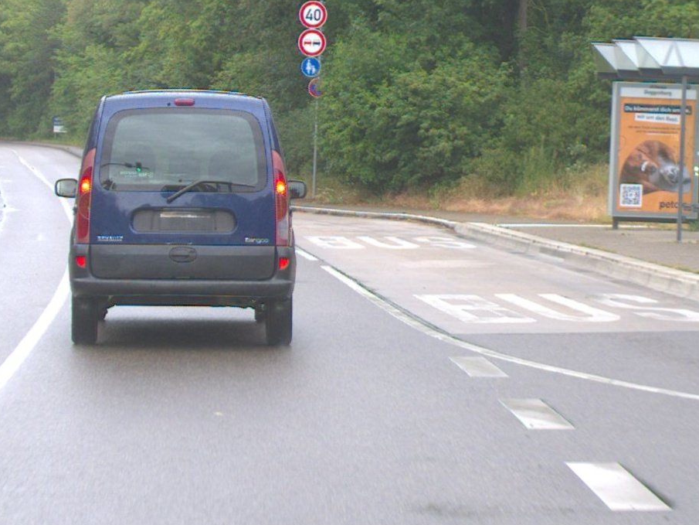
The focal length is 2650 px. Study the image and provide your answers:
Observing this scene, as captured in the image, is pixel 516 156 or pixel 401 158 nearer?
pixel 516 156

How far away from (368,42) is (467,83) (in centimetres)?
266

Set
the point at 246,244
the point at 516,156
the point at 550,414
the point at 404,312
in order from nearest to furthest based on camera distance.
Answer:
the point at 550,414
the point at 246,244
the point at 404,312
the point at 516,156

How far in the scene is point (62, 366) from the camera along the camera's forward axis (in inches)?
683

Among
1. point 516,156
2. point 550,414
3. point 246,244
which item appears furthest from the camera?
point 516,156

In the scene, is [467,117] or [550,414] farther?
[467,117]

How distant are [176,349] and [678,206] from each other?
22.5m

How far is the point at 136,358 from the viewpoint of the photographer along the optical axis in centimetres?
1800

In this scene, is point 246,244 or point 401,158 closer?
point 246,244

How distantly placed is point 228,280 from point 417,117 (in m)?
36.8

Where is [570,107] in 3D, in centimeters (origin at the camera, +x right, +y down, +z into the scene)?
(434, -301, 5198)

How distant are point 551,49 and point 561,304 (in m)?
32.9

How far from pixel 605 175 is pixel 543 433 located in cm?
3709

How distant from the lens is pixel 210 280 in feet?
59.3

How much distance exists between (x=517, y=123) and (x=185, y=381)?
38.1 meters

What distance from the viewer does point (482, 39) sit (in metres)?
55.3

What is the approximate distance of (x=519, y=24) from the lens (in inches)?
2333

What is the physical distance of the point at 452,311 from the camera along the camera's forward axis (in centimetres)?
2304

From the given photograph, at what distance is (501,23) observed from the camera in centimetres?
5576

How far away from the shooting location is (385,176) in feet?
182

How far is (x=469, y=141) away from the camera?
52.8 m

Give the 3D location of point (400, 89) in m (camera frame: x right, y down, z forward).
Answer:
(1.06, -3.58, 55.08)

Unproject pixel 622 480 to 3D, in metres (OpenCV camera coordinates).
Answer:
(1.20, 0.95, 11.74)
